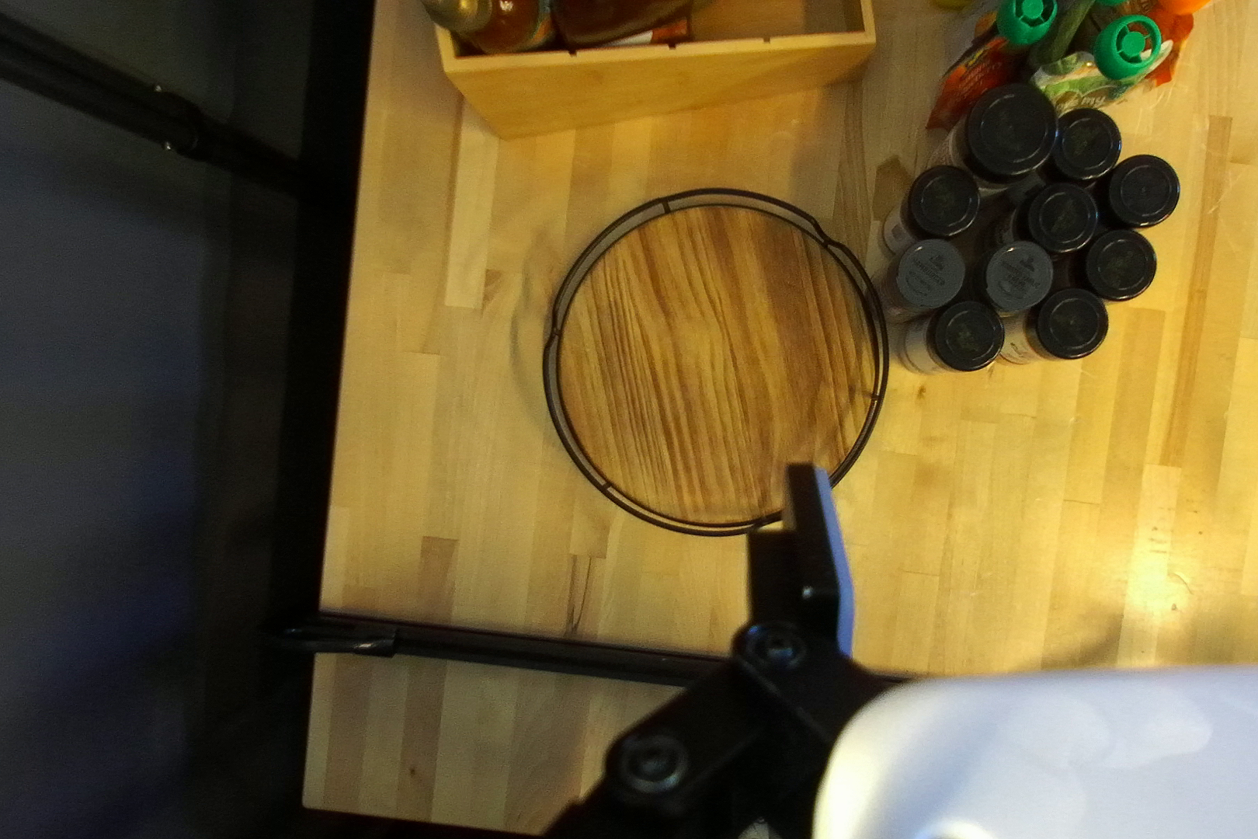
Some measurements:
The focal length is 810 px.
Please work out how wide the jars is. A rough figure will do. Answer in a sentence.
My estimate is 2 inches.
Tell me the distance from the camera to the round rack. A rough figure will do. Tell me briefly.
Depth: 23 inches.
